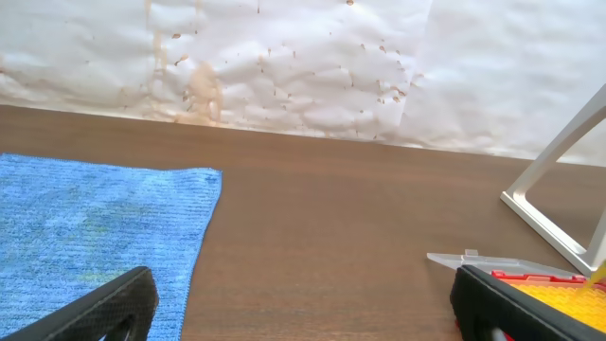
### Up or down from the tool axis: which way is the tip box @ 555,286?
down

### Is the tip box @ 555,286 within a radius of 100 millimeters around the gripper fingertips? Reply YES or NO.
NO

